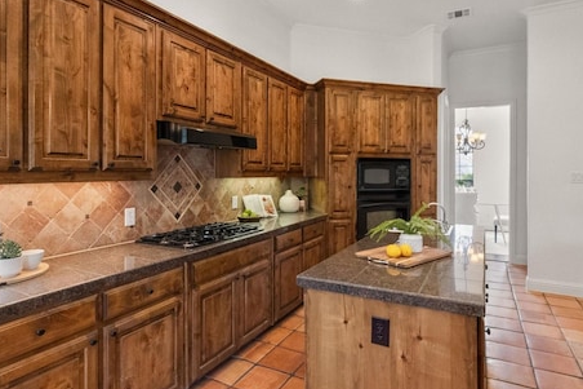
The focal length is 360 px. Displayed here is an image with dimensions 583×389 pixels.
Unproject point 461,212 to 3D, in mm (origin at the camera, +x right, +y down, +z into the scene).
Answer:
(3835, 383, 8164)

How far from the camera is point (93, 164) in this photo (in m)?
2.04

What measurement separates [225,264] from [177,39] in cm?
164

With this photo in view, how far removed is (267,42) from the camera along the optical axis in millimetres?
4210

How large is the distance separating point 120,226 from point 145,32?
1.31 meters

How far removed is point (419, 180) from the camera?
14.9 ft

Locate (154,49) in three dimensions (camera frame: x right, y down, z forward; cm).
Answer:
(-91, -97, 235)

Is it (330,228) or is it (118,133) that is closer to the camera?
(118,133)

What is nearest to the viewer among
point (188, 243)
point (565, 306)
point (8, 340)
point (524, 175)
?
point (8, 340)

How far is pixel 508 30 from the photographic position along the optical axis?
4757mm

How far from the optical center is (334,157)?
4333mm

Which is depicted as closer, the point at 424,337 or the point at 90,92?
the point at 424,337

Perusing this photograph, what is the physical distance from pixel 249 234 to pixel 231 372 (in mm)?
976

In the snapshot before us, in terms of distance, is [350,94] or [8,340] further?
[350,94]

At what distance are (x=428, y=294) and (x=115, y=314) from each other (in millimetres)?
1508

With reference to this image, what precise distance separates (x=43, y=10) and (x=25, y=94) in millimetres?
433

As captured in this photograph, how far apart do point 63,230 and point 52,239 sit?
0.08 m

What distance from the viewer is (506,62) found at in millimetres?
5388

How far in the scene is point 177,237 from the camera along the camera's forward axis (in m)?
2.69

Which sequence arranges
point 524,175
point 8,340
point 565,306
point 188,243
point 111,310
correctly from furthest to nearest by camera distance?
point 524,175
point 565,306
point 188,243
point 111,310
point 8,340

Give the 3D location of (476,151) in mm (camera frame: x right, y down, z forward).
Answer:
(4816, -1131, 9270)

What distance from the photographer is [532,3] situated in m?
3.98

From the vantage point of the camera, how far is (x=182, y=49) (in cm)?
258
